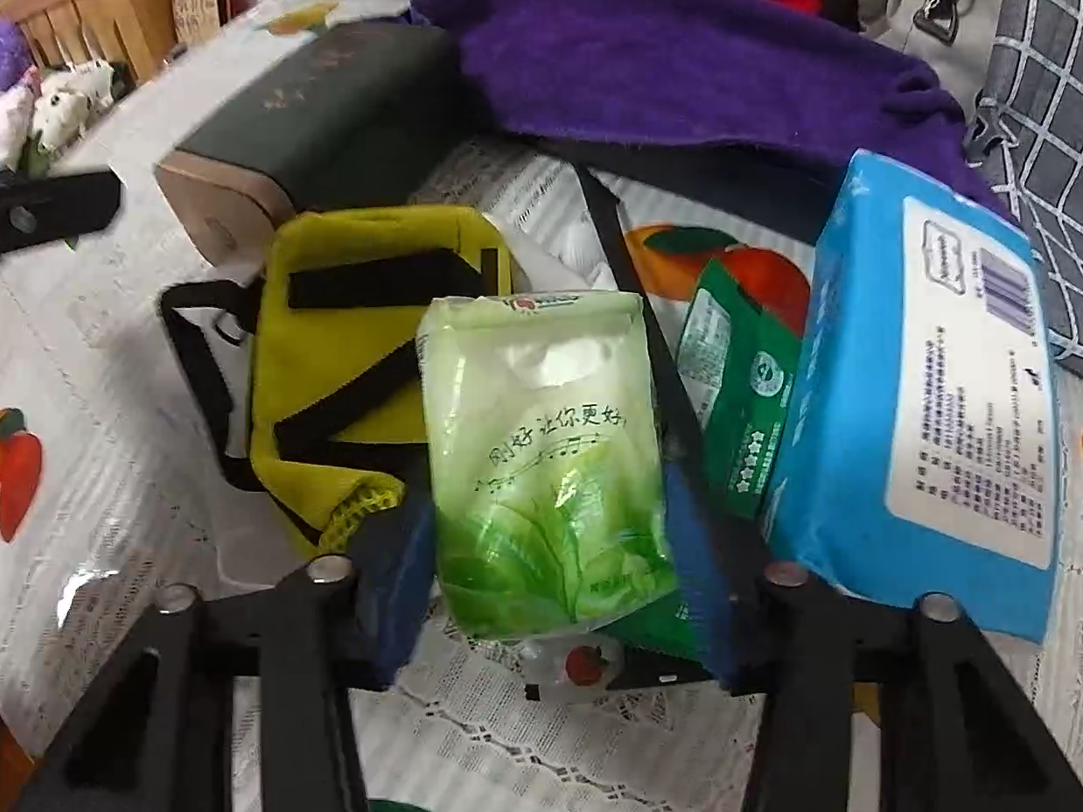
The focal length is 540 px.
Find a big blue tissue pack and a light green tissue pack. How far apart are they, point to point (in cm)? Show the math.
Big blue tissue pack: pixel (919, 476), depth ≈ 10.2 cm
Light green tissue pack: pixel (535, 389), depth ≈ 10.4 cm
Offset in the image plane ≈ 9.2 cm
Depth offset = 10.4 - 10.2 = 0.2 cm
Straight-line distance = sqrt(offset in the image plane^2 + depth offset^2) = sqrt(9.2^2 + 0.2^2) = 9.2 cm
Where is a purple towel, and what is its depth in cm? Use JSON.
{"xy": [574, 49], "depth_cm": 30.6}
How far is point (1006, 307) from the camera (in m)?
0.13
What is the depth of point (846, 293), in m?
0.14
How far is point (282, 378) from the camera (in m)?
0.13
